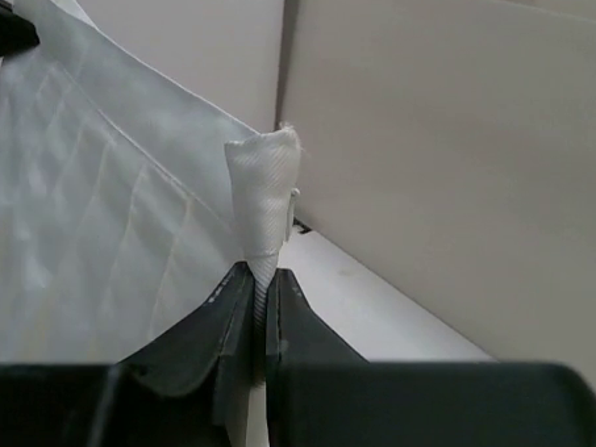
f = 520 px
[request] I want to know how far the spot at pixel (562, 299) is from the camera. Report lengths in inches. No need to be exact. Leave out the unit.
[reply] 30
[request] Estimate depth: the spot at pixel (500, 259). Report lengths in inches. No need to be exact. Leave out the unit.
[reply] 32
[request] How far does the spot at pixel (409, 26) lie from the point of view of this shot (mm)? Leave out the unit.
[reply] 806
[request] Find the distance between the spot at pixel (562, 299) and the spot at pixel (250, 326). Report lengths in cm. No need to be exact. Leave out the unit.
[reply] 76
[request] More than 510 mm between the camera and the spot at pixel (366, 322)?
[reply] Yes.
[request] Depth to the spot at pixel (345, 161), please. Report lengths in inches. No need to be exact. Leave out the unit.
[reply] 40
